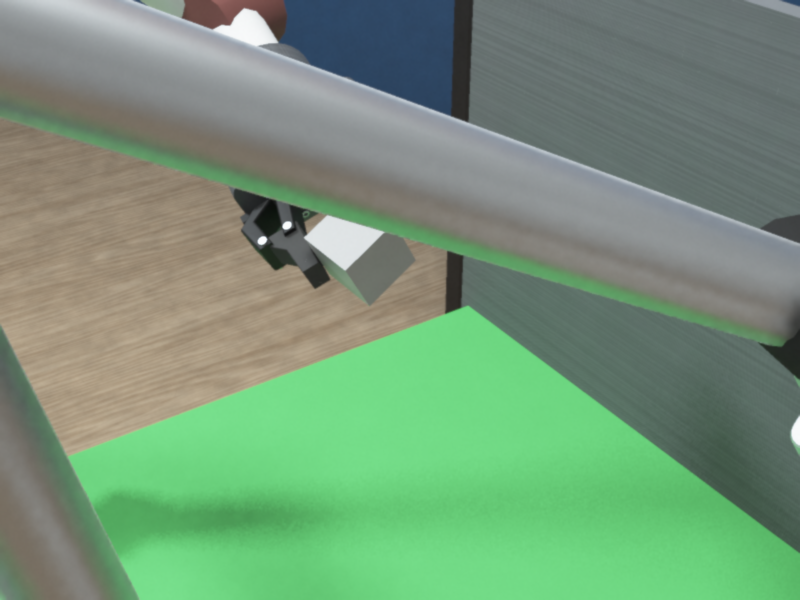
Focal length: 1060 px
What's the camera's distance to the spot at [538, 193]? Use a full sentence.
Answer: In this image, the depth of the spot at [538, 193] is roughly 39.9 cm.
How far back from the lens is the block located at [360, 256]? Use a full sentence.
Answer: From the viewpoint of this photo, the block located at [360, 256] is 51.5 cm away.
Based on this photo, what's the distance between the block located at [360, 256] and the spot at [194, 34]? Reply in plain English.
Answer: Straight-line distance, the block located at [360, 256] to the spot at [194, 34]: 19.0 cm.
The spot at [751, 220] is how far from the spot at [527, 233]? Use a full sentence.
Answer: As the crow flies, the spot at [527, 233] to the spot at [751, 220] is 44.6 cm.
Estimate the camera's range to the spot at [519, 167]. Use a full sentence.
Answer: The spot at [519, 167] appears at a camera distance of 39.6 cm.
